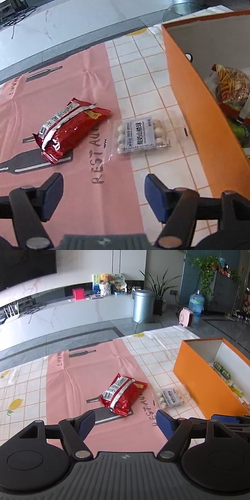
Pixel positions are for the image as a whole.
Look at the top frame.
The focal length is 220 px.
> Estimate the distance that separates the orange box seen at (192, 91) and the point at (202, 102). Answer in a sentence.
It comes to 3.0cm.
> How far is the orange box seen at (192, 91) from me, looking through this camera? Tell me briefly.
Maybe 22.9cm.
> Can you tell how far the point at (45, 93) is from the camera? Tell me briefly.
43.5cm or so.
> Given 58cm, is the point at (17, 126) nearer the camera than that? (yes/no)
yes
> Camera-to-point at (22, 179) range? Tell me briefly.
Roughly 29.9cm from the viewpoint.
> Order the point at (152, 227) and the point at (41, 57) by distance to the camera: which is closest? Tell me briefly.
Closer: the point at (152, 227)
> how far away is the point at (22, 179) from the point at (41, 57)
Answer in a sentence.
I'd say 146.3cm.
